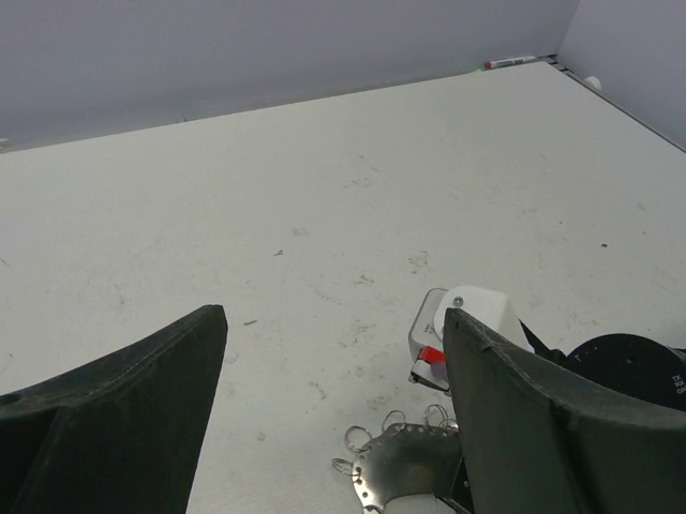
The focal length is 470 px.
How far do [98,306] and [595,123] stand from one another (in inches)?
30.13

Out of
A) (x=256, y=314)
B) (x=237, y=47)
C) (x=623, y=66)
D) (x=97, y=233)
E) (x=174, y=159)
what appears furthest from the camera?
(x=623, y=66)

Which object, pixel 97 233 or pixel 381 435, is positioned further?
pixel 97 233

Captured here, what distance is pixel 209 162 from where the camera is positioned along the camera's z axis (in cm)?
59.9

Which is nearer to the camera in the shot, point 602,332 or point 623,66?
point 602,332

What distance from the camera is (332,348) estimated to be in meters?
0.43

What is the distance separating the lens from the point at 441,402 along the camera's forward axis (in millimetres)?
399

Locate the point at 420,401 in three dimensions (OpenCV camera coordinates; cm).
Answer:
(6.7, 12.5, 39.8)

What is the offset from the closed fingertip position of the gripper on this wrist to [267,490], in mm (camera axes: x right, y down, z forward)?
(-53, 154, 191)

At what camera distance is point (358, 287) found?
479mm

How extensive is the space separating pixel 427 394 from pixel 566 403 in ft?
1.14

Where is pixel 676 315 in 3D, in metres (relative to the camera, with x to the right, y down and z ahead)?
(0.358, 0.063, 0.486)

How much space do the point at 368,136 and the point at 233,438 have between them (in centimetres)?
45.5

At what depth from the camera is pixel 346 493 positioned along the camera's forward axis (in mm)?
343

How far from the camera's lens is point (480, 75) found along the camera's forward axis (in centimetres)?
83.3

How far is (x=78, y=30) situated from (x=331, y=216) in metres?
0.38

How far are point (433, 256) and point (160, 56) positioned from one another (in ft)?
1.48

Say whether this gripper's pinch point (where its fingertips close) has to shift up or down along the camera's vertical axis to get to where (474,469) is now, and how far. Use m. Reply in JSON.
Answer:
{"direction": "down", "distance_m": 0.033}

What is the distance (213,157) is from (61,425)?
573mm

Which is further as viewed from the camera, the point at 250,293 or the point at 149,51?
the point at 149,51

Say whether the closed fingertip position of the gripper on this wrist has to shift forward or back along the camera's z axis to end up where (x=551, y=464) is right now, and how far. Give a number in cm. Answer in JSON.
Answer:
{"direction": "back", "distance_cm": 8.1}

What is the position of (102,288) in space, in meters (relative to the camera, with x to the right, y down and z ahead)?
(-0.234, 0.031, 0.451)

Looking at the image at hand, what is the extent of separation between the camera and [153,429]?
0.317ft

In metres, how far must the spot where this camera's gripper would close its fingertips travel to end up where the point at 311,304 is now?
0.31

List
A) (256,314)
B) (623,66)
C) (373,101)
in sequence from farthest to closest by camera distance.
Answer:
(623,66), (373,101), (256,314)

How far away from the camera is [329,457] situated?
36.0cm

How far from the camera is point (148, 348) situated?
10.4 cm
